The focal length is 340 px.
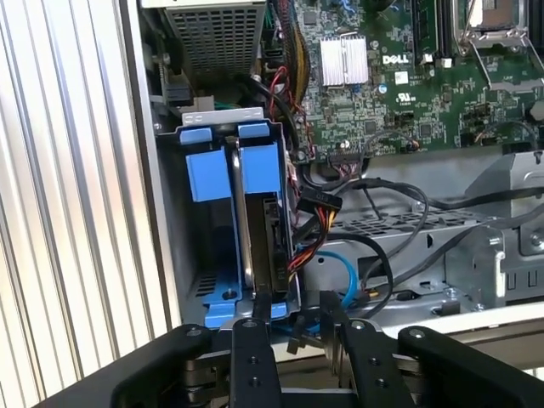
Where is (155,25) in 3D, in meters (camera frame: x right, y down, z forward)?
(-0.065, -0.102, 0.185)

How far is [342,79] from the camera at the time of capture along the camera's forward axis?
0.319 metres

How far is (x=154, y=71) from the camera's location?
194 millimetres

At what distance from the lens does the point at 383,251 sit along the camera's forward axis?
23.9 centimetres

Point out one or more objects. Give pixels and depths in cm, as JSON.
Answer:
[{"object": "disk", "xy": [261, 228], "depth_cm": 19.8}]

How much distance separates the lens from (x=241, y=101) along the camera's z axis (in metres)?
0.315

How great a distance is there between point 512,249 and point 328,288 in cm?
15.9

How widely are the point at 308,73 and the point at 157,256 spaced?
17.9 centimetres

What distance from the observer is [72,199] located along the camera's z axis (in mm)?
338

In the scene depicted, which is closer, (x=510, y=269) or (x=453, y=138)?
(x=510, y=269)

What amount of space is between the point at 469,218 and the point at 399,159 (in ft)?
0.322

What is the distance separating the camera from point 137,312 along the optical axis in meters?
0.359

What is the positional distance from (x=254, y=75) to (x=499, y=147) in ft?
0.905

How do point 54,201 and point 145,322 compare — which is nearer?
point 54,201

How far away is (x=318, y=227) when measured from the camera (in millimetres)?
209

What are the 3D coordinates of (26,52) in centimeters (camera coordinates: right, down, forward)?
(-23.4, -14.8, 31.6)

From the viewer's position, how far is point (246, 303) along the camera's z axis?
0.708 ft

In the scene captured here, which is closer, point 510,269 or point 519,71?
point 510,269
